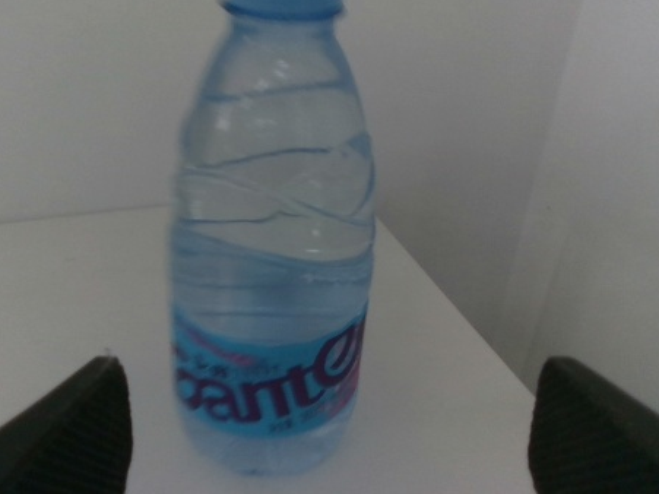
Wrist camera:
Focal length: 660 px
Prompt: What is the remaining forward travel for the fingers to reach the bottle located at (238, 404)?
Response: Approx. 66 mm

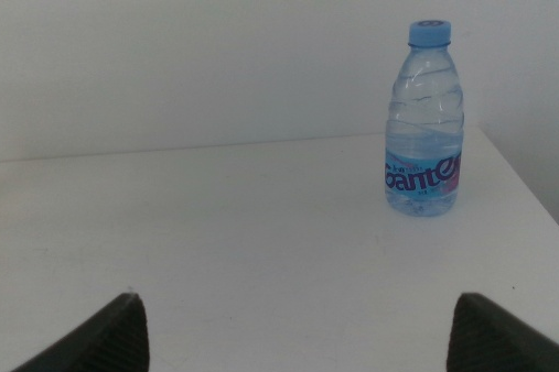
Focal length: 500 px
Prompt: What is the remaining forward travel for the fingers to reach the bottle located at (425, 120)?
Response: Approx. 303 mm

